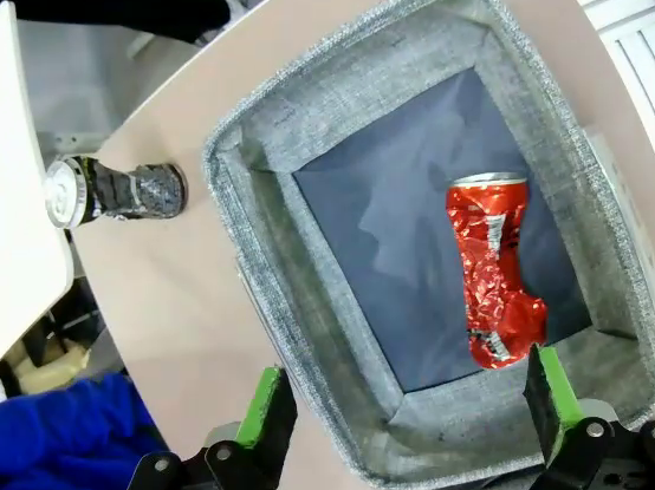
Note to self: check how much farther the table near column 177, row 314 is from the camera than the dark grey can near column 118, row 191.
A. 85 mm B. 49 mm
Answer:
A
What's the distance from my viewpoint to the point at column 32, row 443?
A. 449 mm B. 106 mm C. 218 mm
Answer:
A
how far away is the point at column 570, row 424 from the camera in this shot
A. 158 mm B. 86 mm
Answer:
B
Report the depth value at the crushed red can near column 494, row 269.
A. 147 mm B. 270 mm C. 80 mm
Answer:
B
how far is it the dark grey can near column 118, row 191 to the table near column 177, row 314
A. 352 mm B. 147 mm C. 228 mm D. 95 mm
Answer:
B
